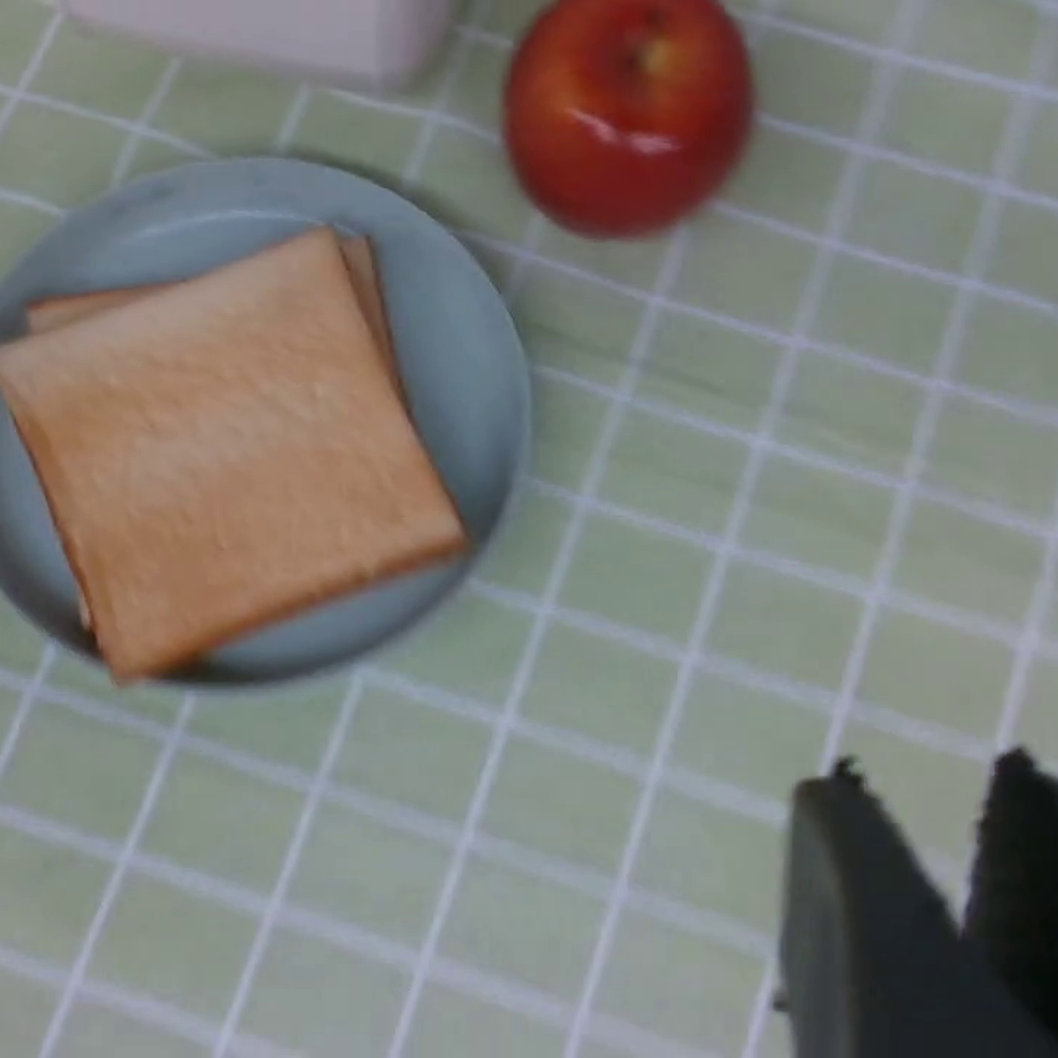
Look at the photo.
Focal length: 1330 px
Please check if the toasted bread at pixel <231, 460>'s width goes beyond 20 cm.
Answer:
No.
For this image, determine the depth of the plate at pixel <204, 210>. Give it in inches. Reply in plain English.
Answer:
The depth of the plate at pixel <204, 210> is 17.9 in.
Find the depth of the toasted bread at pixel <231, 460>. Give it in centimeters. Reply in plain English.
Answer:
The camera is separated from the toasted bread at pixel <231, 460> by 40.3 cm.
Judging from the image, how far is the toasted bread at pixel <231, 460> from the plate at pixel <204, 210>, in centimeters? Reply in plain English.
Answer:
The plate at pixel <204, 210> lies at a distance from the toasted bread at pixel <231, 460> of about 10.4 cm.
